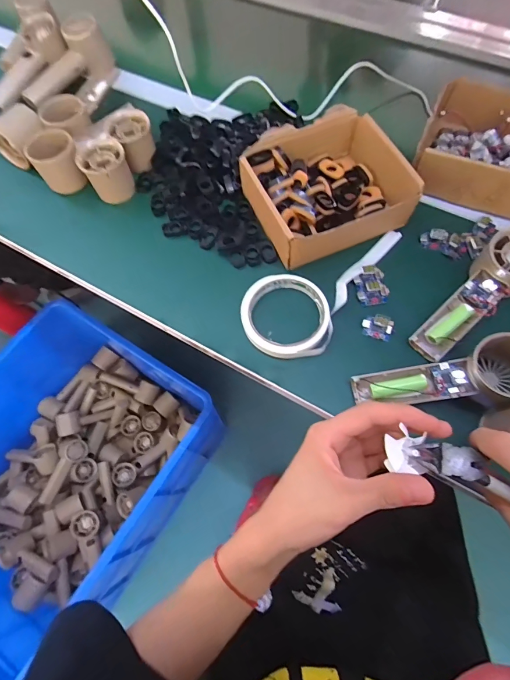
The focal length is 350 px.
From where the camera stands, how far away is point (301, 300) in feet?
1.287

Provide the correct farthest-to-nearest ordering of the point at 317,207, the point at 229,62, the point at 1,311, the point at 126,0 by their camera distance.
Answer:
the point at 126,0 → the point at 229,62 → the point at 1,311 → the point at 317,207

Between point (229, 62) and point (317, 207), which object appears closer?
point (317, 207)

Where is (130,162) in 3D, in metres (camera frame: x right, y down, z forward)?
(-0.163, -0.233, 0.452)

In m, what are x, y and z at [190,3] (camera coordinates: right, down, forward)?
(-0.200, -1.034, 1.063)

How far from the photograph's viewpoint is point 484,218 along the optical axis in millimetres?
407

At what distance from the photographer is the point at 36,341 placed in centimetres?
84.3

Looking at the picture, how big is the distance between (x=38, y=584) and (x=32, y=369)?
47.6 cm

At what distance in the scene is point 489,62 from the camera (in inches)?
25.24

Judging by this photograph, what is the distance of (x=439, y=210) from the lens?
43.0 cm

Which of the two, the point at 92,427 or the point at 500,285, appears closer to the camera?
the point at 500,285

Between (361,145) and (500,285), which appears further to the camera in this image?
(361,145)

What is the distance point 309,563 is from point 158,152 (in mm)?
537

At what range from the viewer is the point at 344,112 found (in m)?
0.424

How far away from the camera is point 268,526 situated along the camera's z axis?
9.66 inches

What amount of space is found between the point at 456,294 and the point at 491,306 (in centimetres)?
3.3

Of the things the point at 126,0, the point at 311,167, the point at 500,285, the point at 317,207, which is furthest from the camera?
the point at 126,0

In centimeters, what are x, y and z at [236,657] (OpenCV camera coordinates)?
(-2.1, 35.5, 38.7)

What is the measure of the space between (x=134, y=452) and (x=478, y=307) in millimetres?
888

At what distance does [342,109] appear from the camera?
0.427m

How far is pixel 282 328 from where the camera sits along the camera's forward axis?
1.242 ft

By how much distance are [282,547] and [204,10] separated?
142.2cm

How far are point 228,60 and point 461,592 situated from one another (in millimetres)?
1461
